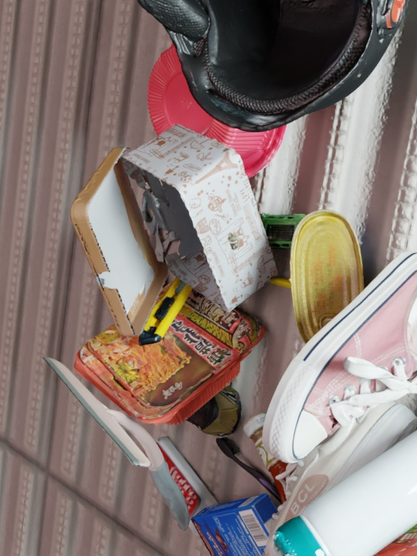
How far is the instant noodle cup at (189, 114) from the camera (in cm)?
81.3
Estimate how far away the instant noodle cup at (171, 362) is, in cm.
84.2
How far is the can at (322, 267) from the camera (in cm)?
73.2
